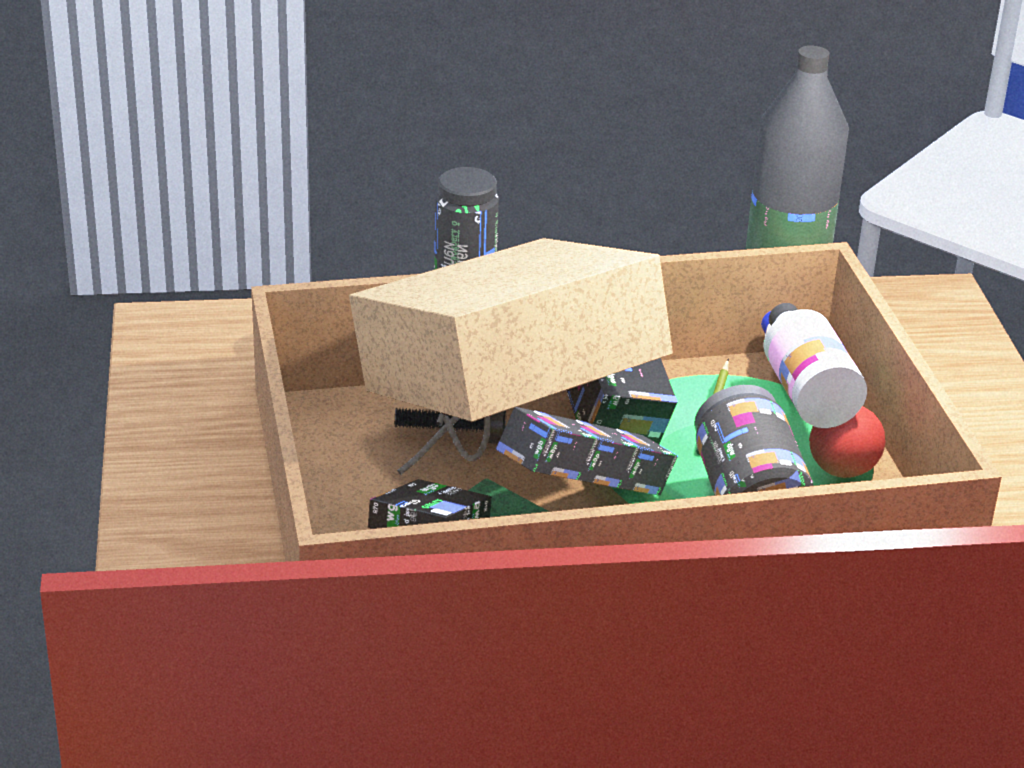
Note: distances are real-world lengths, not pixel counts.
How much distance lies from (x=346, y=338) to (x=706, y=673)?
0.594 metres

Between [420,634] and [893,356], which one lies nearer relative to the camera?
[420,634]

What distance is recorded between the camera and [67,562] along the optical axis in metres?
2.970

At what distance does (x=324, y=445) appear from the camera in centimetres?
194.5

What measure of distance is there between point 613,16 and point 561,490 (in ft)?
9.500

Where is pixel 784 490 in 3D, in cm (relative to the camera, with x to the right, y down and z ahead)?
(22.9, 8.9, 171.7)

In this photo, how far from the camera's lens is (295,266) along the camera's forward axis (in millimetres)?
3589

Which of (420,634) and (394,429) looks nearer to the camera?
(420,634)

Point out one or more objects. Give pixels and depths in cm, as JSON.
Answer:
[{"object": "box", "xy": [511, 326], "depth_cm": 173.7}]

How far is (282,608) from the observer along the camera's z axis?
1478mm

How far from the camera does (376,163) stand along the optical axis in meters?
4.014

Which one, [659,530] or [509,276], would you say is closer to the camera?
[659,530]

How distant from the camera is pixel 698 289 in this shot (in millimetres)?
2047

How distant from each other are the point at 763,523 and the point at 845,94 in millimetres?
2770

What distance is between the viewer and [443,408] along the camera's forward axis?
5.785 ft

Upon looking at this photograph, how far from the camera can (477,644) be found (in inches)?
59.87

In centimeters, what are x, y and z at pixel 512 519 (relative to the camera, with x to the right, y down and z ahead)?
(0.0, 11.1, 167.1)

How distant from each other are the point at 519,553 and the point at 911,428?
0.554 meters
